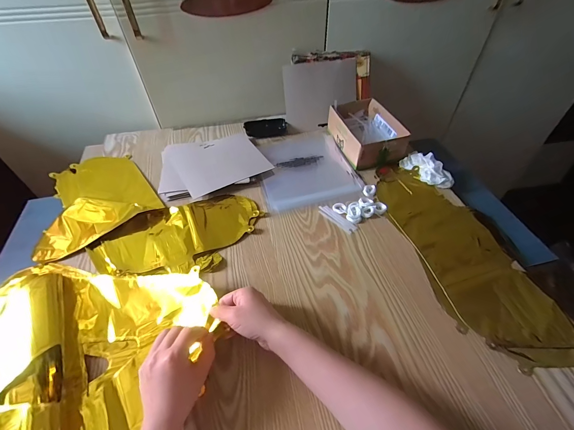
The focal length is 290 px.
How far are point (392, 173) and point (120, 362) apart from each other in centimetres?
61.8

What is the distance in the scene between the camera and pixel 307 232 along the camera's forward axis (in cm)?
55.0

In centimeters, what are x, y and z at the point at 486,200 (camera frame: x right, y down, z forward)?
(45.8, -3.4, 65.8)

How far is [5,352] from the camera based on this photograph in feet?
1.28

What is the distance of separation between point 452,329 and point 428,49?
790mm

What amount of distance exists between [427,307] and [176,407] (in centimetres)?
37.2

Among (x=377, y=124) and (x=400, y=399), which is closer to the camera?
(x=400, y=399)

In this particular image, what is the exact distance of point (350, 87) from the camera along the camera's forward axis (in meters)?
0.77

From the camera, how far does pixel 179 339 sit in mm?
335

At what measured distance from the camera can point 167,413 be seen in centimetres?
30.5

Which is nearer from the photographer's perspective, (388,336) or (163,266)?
(388,336)

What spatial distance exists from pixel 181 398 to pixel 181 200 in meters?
0.39

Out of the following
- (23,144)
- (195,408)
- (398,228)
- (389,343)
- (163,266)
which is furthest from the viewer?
(23,144)

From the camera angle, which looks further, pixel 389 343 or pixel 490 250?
pixel 490 250

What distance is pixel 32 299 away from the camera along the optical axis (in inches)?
16.64

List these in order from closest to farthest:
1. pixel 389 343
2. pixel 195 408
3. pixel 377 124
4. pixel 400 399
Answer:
pixel 400 399
pixel 195 408
pixel 389 343
pixel 377 124

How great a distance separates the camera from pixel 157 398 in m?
0.31

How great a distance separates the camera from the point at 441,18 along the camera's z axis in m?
0.77

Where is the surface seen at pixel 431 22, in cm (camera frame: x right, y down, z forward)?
(40.3, -54.0, 80.3)

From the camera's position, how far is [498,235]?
1.841 ft

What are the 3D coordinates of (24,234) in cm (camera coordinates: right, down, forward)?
(-53.6, 4.0, 58.5)

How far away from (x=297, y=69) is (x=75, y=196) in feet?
1.95

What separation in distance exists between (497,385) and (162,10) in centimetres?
90.9
